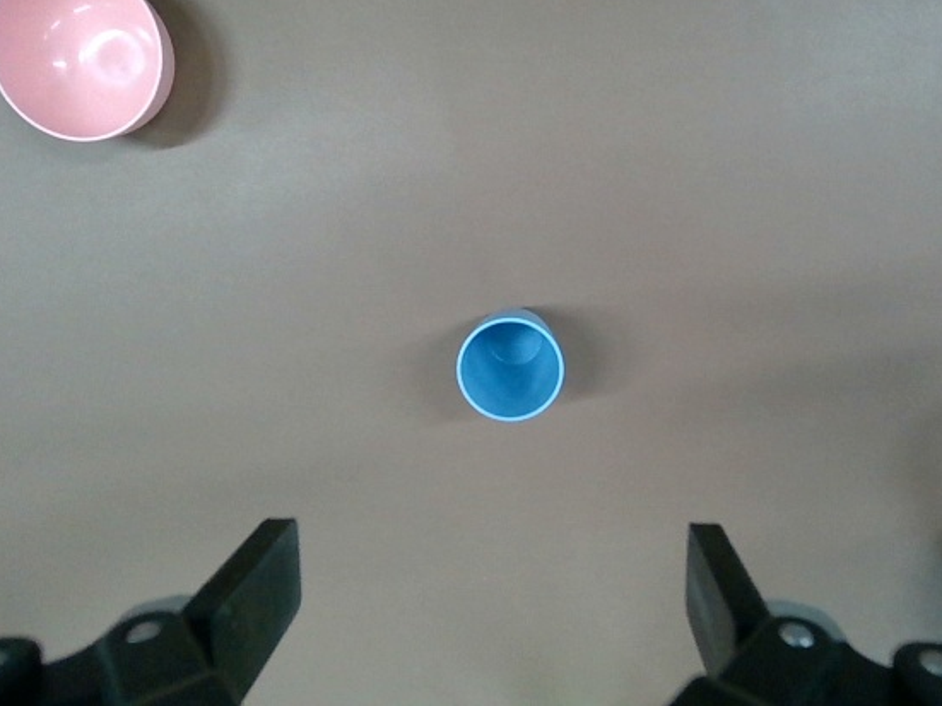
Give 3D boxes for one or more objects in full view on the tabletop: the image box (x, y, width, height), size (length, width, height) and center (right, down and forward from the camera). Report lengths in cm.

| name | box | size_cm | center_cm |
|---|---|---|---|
| blue cup | [456, 309, 108, 113] | [7.7, 7.3, 8.9] | [3.5, 0.6, 54.7] |

